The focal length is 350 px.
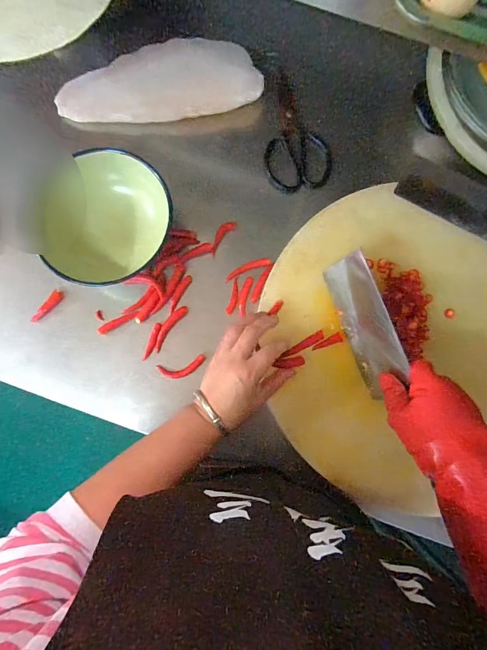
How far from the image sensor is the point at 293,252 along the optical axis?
457 mm

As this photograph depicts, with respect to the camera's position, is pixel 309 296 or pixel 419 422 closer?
pixel 419 422

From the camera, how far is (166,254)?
519 millimetres

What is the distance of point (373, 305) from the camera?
1.284 feet

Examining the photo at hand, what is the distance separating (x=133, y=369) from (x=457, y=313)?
45.5cm

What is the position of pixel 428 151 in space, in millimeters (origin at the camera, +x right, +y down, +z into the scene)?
(259, -243, 494)

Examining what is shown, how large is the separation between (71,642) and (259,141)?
61.5 centimetres

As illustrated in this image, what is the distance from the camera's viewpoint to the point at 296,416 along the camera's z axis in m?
0.44

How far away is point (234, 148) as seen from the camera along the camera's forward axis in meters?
0.58

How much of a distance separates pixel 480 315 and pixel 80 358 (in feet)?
1.82

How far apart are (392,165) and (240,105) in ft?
0.83

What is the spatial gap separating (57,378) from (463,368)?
565 millimetres

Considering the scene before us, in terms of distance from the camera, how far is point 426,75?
475 millimetres

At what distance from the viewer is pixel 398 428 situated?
348 mm

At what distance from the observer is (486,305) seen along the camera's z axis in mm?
466

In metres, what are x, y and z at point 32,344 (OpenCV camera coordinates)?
(-0.302, 0.029, 0.505)

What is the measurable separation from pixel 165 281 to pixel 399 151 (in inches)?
15.46

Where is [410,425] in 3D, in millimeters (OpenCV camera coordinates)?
(161, 97, 339)

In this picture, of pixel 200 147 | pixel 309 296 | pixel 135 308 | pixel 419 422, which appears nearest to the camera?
pixel 419 422

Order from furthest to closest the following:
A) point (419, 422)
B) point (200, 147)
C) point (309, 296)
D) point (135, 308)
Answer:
point (200, 147), point (135, 308), point (309, 296), point (419, 422)

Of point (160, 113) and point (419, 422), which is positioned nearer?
point (419, 422)

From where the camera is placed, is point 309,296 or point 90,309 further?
point 90,309

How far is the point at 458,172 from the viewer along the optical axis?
482mm
